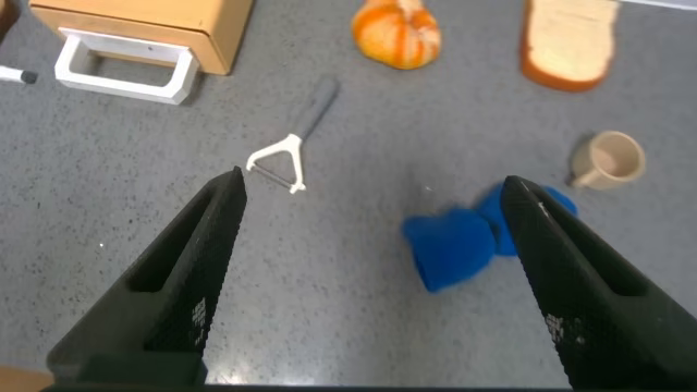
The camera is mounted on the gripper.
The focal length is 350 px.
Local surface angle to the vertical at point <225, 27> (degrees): 0
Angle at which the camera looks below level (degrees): 74
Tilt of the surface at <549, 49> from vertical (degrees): 89
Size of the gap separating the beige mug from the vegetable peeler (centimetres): 27.1
